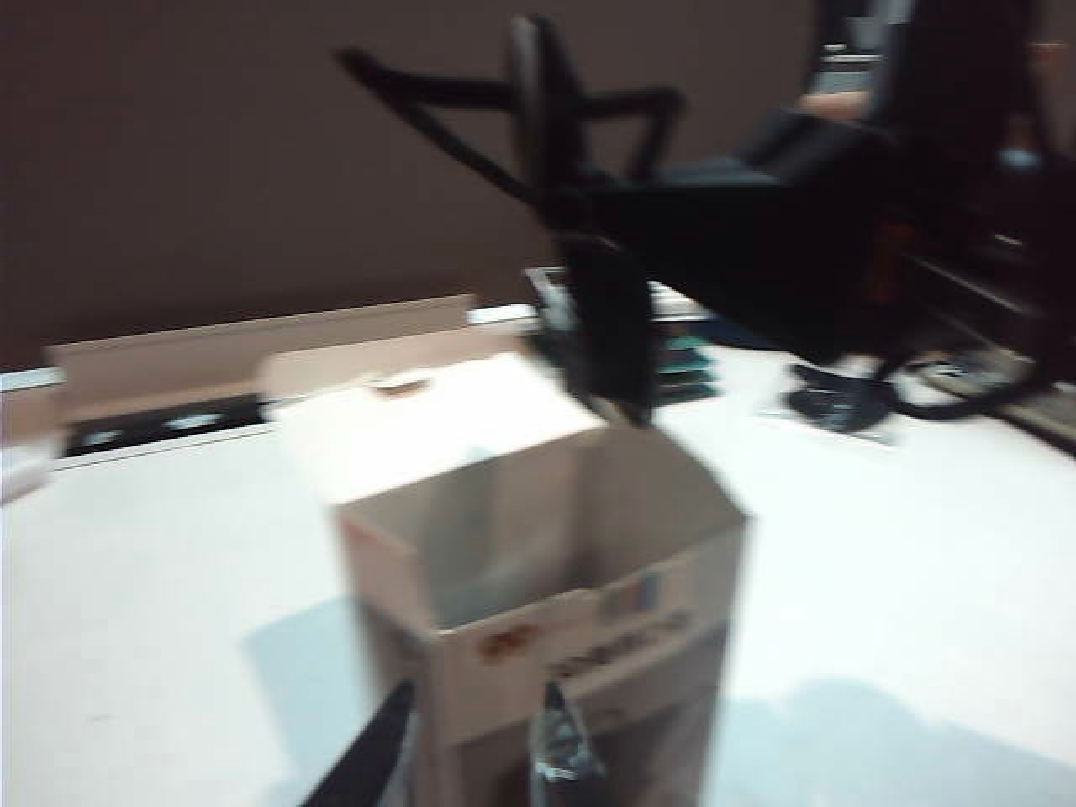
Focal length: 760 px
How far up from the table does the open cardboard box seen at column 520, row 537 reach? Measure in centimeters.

18.5 centimeters

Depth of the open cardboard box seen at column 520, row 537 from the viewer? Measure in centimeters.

32.5 centimeters

